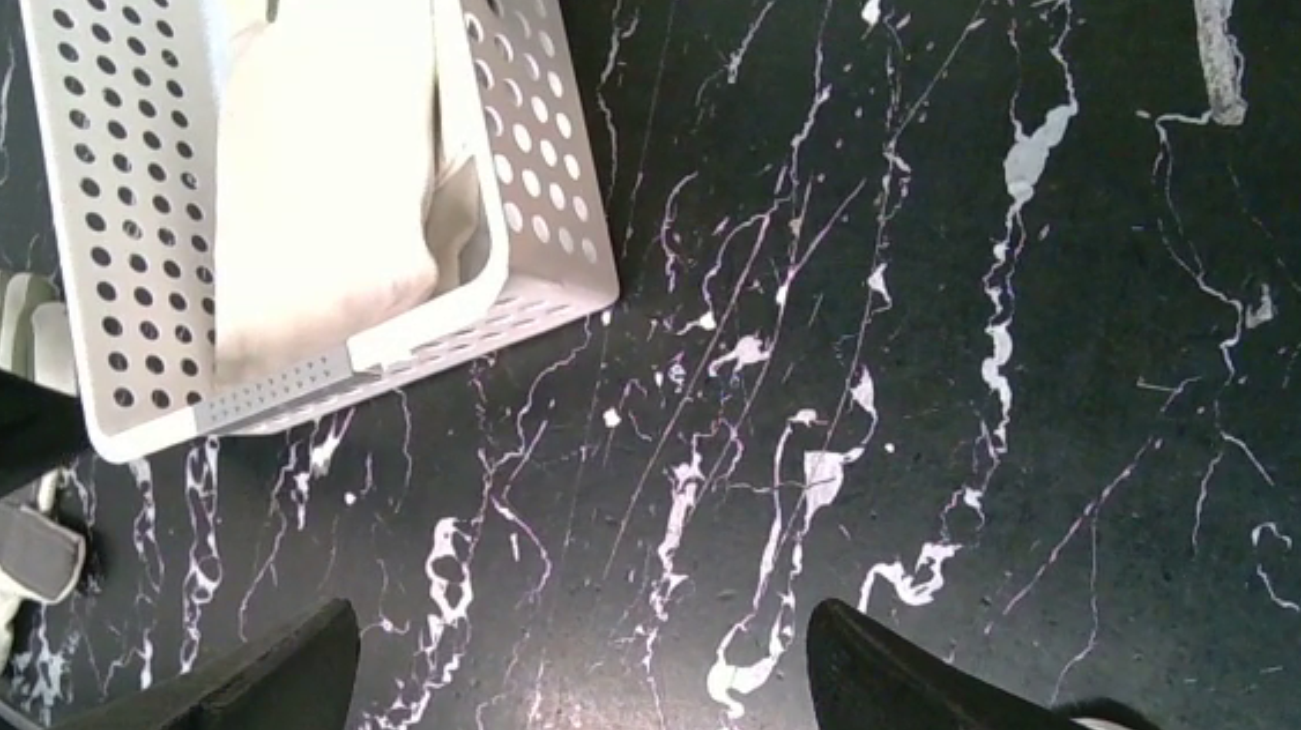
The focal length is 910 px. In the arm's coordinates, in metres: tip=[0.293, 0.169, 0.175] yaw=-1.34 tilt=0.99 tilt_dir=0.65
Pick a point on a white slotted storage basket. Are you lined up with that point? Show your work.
White slotted storage basket: pixel (121, 10)
Going straight down, the gripper lands at: (859, 565)
Offset right in the image ≈ -0.306 m
Offset up in the image ≈ 0.235 m
Image right, in the arm's axes = (cos(yaw), sin(yaw)) = (cos(-1.34), sin(-1.34)) = (0.229, -0.973)
Image up, in the arm's axes = (-sin(yaw), cos(yaw)) = (0.973, 0.229)
Move = offset right × image right + offset up × image up = -0.306 × (0.229, -0.973) + 0.235 × (0.973, 0.229) = (0.159, 0.352) m
Goal = tip + move = (0.293, 0.169) + (0.159, 0.352) = (0.452, 0.521) m
Distance to move = √(0.159² + 0.352²) = 0.386 m
Lined up (within 0.02 m)? 0.386 ≥ 0.02, so no
